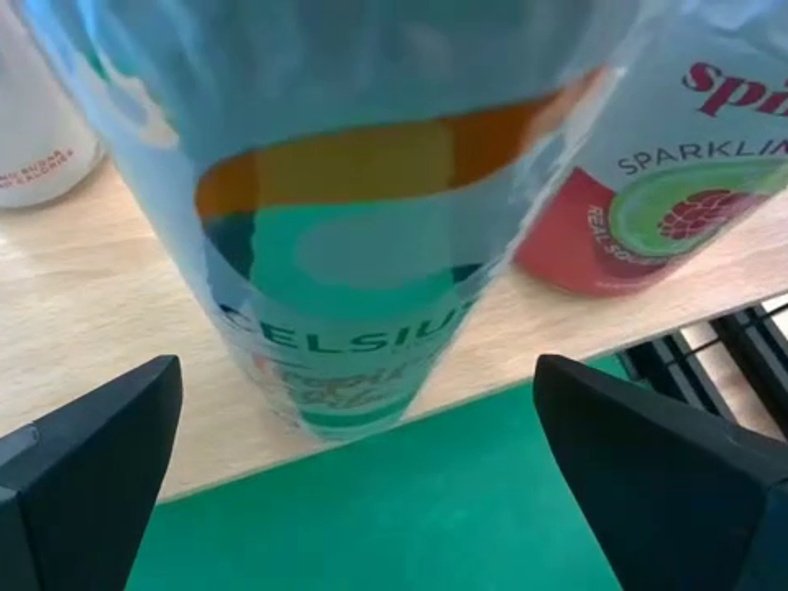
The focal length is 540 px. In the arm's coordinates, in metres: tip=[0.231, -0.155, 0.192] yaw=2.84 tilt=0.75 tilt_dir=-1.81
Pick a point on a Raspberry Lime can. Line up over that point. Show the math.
Raspberry Lime can: pixel (723, 117)
Going straight down, the gripper lands at: (373, 386)
Offset right in the image: about 0.066 m
Offset up in the image: about 0.044 m
Image right, in the arm's axes = (cos(yaw), sin(yaw)) = (cos(2.84), sin(2.84)) = (-0.955, 0.297)
Image up, in the arm's axes = (-sin(yaw), cos(yaw)) = (-0.297, -0.955)
Move = offset right * image right + offset up * image up = 0.066 * (-0.955, 0.297) + 0.044 * (-0.297, -0.955) = (-0.076, -0.022) m
Goal = tip + move = (0.231, -0.155) + (-0.076, -0.022) = (0.155, -0.177) m
Distance to move = sqrt((-0.076)^2 + (-0.022)^2) = 0.079 m
Lined up before the move (within 0.02 m)? 0.079 >= 0.02, so no
